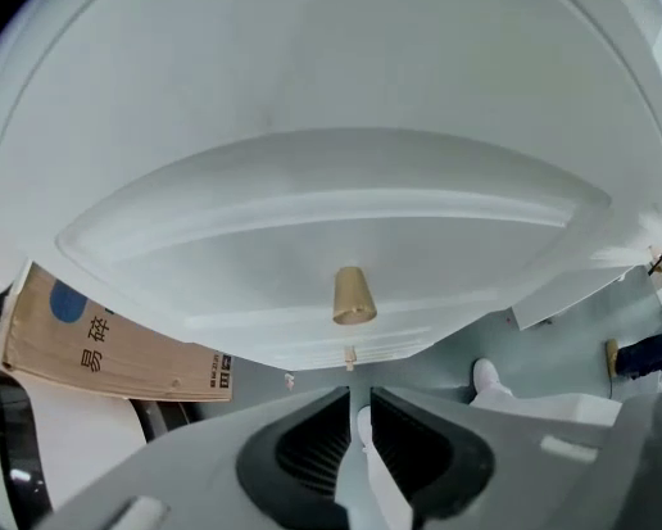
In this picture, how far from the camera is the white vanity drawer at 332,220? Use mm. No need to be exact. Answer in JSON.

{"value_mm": 80}

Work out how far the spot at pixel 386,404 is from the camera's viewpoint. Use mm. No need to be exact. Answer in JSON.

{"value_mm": 77}

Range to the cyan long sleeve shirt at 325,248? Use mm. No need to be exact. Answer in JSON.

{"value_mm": null}

